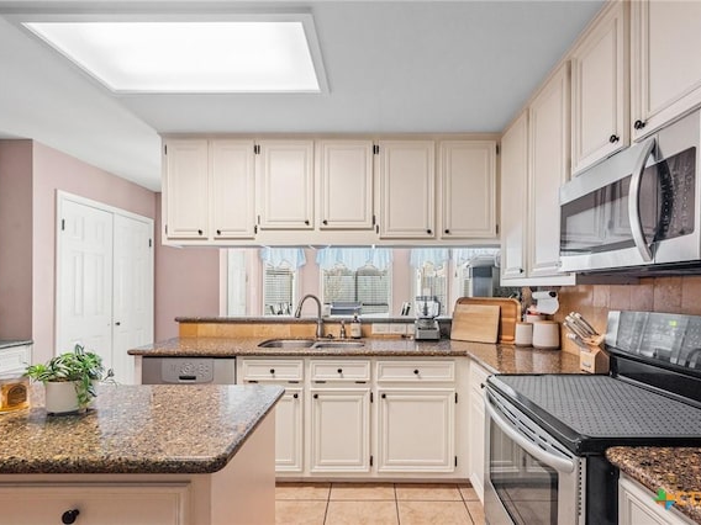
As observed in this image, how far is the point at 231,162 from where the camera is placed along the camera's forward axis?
306 cm

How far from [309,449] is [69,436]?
1.74 m

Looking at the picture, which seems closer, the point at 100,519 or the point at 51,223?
the point at 100,519

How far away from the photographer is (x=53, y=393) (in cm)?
126

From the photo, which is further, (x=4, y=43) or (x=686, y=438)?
(x=4, y=43)

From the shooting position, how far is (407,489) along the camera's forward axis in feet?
8.59

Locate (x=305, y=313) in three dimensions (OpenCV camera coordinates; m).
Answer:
(-0.59, 0.68, 5.80)

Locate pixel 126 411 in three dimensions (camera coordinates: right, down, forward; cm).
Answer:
(-67, 45, 132)

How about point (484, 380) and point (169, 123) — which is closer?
point (484, 380)

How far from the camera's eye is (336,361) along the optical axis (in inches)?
104

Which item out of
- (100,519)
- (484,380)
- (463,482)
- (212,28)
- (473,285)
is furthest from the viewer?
(473,285)

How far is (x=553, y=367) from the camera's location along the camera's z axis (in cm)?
197

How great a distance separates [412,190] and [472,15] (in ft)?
4.61

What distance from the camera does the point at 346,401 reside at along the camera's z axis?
264cm

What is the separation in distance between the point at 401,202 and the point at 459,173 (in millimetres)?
452

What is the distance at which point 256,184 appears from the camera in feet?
10.0

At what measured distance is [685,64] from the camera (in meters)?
1.14

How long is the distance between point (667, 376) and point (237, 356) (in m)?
2.14

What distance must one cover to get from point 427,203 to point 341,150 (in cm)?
70

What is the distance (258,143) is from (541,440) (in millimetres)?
2548

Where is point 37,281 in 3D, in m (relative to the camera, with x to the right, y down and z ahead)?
(-2.42, 0.15, 3.44)

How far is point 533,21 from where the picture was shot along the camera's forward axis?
1.70 meters

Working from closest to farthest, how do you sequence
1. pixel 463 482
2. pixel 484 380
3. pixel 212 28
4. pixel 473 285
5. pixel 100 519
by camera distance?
pixel 100 519, pixel 212 28, pixel 484 380, pixel 463 482, pixel 473 285
